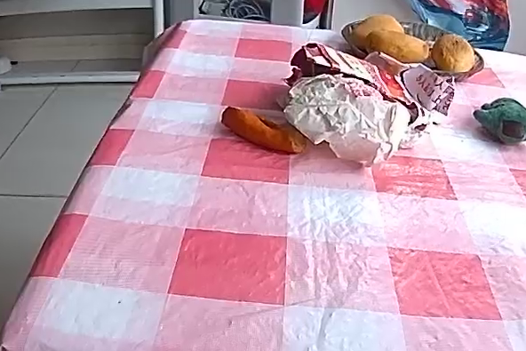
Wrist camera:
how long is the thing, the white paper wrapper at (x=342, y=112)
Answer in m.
0.086
